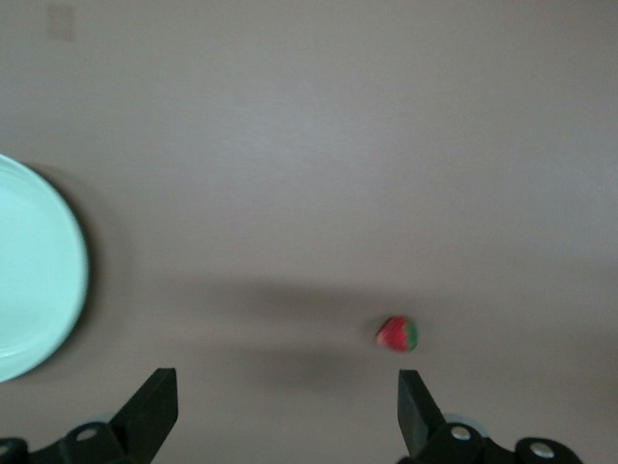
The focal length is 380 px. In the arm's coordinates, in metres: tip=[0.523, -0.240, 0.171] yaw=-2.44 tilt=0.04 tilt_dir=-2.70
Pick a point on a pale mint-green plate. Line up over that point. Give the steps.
Pale mint-green plate: pixel (43, 256)
Where the gripper would land: (293, 286)
Error right in the image ≈ -0.216 m
Error up in the image ≈ 0.033 m
Image right, in the arm's axes = (cos(yaw), sin(yaw)) = (cos(-2.44), sin(-2.44)) = (-0.764, -0.645)
Image up, in the arm's axes = (-sin(yaw), cos(yaw)) = (0.645, -0.764)
Move = error right × image right + error up × image up = -0.216 × (-0.764, -0.645) + 0.033 × (0.645, -0.764) = (0.186, 0.114) m
Goal = tip + move = (0.523, -0.240) + (0.186, 0.114) = (0.709, -0.126) m
Length of the move = √(0.186² + 0.114²) = 0.218 m
Lined up before the move (within 0.02 m)? 0.218 ≥ 0.02, so no
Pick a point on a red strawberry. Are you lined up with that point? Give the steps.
Red strawberry: pixel (398, 335)
Where the gripper would land: (293, 286)
Error right in the image ≈ 0.088 m
Error up in the image ≈ -0.038 m
Image right, in the arm's axes = (cos(yaw), sin(yaw)) = (cos(-2.44), sin(-2.44)) = (-0.764, -0.645)
Image up, in the arm's axes = (-sin(yaw), cos(yaw)) = (0.645, -0.764)
Move = error right × image right + error up × image up = 0.088 × (-0.764, -0.645) + (-0.038) × (0.645, -0.764) = (-0.092, -0.028) m
Goal = tip + move = (0.523, -0.240) + (-0.092, -0.028) = (0.431, -0.268) m
Length of the move = √((-0.092)² + (-0.028)²) = 0.096 m
Lined up (within 0.02 m)? 0.096 ≥ 0.02, so no
